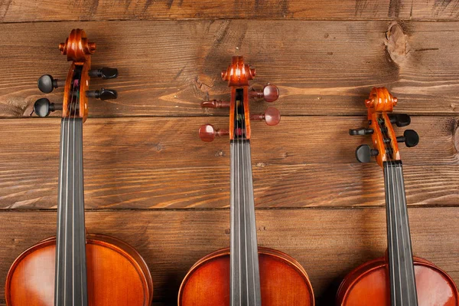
Estimate how far the knot in wood at (396, 44) lies from the tuning peg at (102, 93) in the physical scene. Give it in centimeters. Round it. Answer in JSON. Answer: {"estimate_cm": 37}
Need depth of the violin pegbox at (75, 80) from the camera. Give it in centimeters. Round it. Answer in JSON. Answer: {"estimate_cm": 70}
Checking: how far is the spot at (341, 258) from my camera right now? Give it in centimeters. Round it. Answer in JSON. Answer: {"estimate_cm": 78}
